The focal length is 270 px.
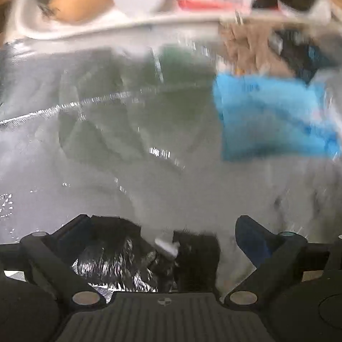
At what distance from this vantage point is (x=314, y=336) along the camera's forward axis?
45 mm

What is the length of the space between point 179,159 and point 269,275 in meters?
0.147

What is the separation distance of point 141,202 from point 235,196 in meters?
0.074

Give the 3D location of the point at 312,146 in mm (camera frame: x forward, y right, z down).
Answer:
(216, 129, -21)

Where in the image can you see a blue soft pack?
(269, 120)

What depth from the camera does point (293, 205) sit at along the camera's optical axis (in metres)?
0.211

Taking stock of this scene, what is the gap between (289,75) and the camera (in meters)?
0.237

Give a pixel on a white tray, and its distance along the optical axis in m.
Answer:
(30, 23), 0.226 m

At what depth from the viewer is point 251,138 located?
21.1 cm

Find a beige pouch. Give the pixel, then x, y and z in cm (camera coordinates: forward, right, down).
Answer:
(241, 45), at (24.2, 7.3, -12.7)

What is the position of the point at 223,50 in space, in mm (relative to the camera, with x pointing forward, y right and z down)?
(250, 55, -123)

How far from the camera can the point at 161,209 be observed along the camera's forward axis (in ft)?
0.647

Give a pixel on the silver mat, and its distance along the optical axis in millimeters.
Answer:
(102, 142), 208 millimeters

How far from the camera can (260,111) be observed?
21.6 cm

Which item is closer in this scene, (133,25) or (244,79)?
(244,79)

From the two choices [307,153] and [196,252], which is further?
[307,153]

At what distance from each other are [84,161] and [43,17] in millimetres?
179

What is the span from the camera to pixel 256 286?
67 mm

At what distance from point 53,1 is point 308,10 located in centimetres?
33.2

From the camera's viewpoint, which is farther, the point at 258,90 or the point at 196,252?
the point at 258,90

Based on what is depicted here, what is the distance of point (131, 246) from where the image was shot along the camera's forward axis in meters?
0.186
